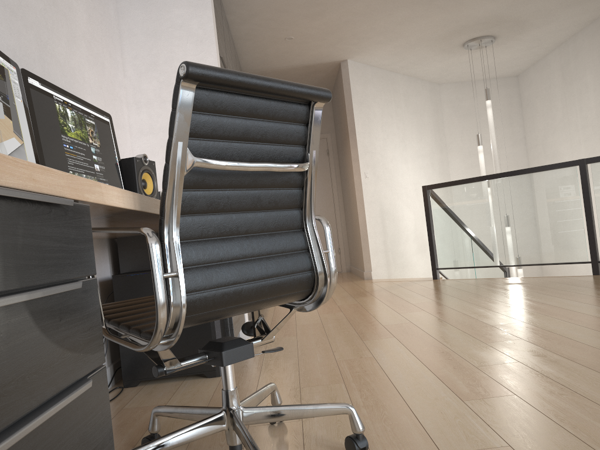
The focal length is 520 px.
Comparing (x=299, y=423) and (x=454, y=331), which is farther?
(x=454, y=331)

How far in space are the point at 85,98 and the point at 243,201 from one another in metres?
1.70

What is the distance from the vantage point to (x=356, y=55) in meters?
6.26

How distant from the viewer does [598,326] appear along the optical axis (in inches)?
102

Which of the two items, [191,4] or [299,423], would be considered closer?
[299,423]

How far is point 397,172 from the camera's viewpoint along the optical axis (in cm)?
690

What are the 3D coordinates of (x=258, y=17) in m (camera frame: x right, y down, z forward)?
(-0.39, -1.95, 4.87)

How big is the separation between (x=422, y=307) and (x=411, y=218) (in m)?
3.41

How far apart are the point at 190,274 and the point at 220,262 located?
0.30 ft

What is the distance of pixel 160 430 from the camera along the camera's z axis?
178 cm

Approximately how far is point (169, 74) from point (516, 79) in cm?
640

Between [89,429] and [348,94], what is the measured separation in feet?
19.6

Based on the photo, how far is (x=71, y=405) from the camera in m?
0.75

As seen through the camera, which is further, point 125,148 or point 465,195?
point 465,195

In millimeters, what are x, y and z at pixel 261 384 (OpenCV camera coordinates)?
(-167, 680, 2222)

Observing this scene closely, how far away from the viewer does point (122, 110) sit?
3.19m

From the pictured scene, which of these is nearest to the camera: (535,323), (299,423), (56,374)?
(56,374)

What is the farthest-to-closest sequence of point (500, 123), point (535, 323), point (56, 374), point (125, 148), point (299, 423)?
point (500, 123) → point (125, 148) → point (535, 323) → point (299, 423) → point (56, 374)

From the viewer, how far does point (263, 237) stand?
1346mm

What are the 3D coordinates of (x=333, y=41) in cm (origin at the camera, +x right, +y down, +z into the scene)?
(37, -201, 570)

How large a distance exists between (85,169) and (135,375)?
0.99 m

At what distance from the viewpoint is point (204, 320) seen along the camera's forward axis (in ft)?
4.00

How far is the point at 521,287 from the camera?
4.22m
